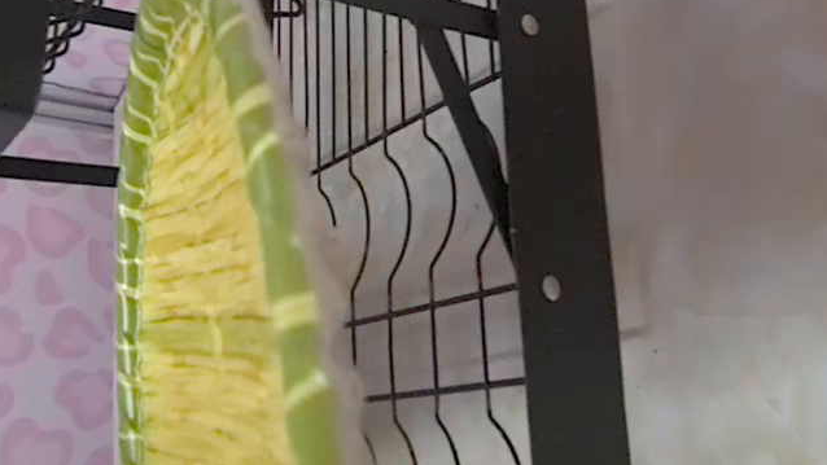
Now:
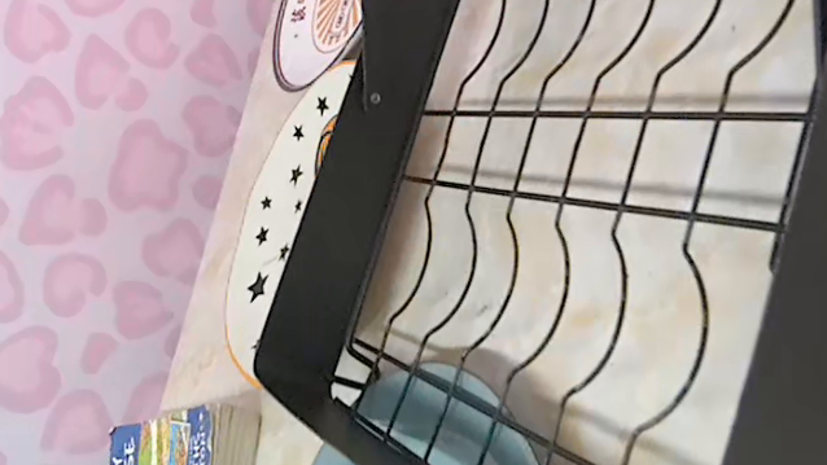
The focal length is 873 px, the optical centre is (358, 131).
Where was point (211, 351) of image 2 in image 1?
out of view
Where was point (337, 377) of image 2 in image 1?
out of view
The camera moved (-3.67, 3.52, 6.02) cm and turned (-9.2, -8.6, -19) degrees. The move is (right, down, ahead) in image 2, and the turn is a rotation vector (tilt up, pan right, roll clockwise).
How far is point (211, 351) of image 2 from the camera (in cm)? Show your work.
In image 1: out of view, so can't triangulate
Depth ≈ 71.6 cm
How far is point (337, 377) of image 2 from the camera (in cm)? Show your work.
In image 1: out of view, so can't triangulate
Depth ≈ 48.9 cm
